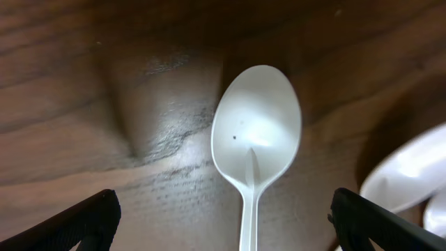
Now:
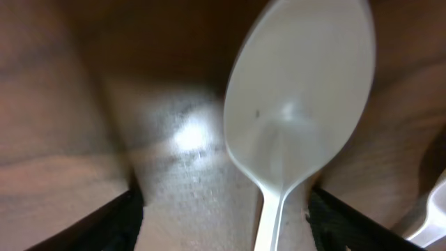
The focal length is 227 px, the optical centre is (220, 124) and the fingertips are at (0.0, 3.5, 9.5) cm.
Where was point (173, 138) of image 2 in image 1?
[175, 156]
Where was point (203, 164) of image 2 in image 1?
[197, 174]
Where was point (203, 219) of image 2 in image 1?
[198, 220]
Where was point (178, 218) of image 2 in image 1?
[178, 220]
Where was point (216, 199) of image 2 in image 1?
[208, 203]
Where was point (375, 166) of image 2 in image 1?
[321, 173]
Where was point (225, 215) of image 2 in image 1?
[215, 215]
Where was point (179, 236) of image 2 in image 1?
[179, 236]
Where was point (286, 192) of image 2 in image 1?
[258, 192]
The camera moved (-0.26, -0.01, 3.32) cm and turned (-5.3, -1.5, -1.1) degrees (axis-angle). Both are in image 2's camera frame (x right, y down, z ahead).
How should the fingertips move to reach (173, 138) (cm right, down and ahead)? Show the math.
In image 1: (175, 156)
Lens distortion: small
With the camera's turn undone = (175, 156) rotated by (5.3, 1.5, 1.1) degrees = (181, 134)
Shift in x = 181 - 173 = 8 px, too small to triangulate
Depth ~ 7.8 cm
Right of the camera = (x - centre x) * depth / focal length = (173 - 220) * 7.8 / 227 = -1.6 cm
Down from the camera = (y - centre y) * depth / focal length = (138 - 124) * 7.8 / 227 = 0.5 cm
Offset = (right, down, depth) - fingertips = (-1.6, 0.5, 7.8) - (0.0, 3.5, 9.5) = (-1.6, -3.0, -1.7) cm
Would closing now pinch that exact spot? no
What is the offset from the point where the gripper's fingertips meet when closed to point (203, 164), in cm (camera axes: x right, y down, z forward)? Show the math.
In image 1: (197, 174)
Lens distortion: small
With the camera's turn undone = (197, 174) rotated by (5.3, 1.5, 1.1) degrees = (203, 152)
Shift in y = 152 - 164 = -12 px
Pixels from centre = 152 - 124 = 28 px
Depth = (focal length * move down - pixels from centre * move ahead) / shift = (227 * (-0.01) - 28 * 3.32) / (-12) = (-2.27 - 92.96) / (-12) = -95.23 / (-12) = 7.9 cm
Right of the camera = (x - centre x) * depth / focal length = (203 - 220) * 7.9 / 227 = -0.6 cm
Down from the camera = (y - centre y) * depth / focal length = (164 - 124) * 7.9 / 227 = 1.4 cm
Offset = (right, down, depth) - fingertips = (-0.6, 1.4, 7.9) - (0.0, 3.5, 9.5) = (-0.6, -2.1, -1.6) cm
Would closing now pinch that exact spot? no
